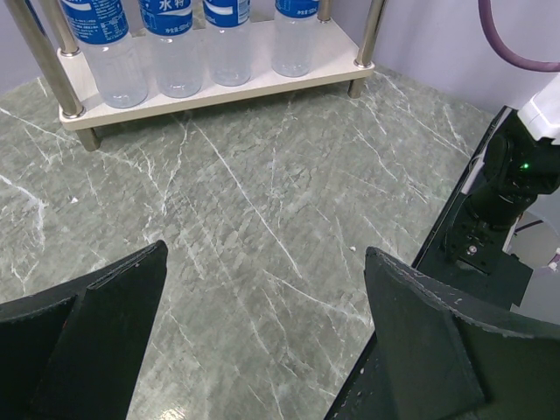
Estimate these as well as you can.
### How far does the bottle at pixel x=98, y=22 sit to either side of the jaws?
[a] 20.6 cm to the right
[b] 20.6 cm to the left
[b]

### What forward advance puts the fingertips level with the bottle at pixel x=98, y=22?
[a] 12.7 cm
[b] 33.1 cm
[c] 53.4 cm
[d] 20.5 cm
[b]

